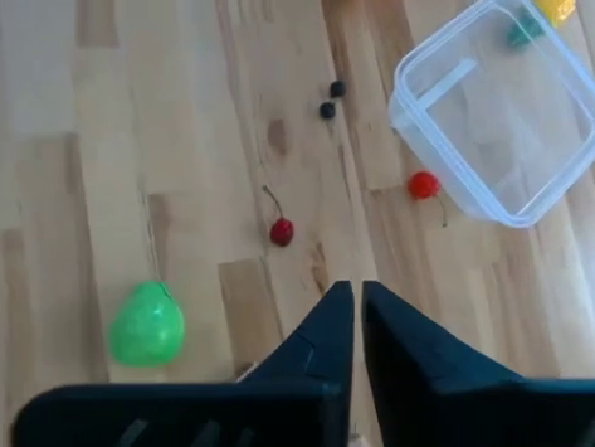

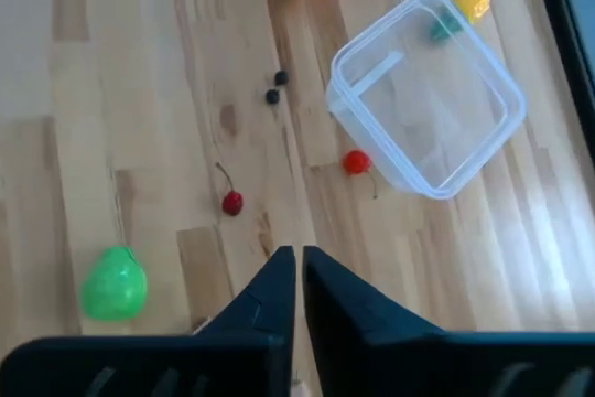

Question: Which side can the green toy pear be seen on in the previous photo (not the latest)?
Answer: left

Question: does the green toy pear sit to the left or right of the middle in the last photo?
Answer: left

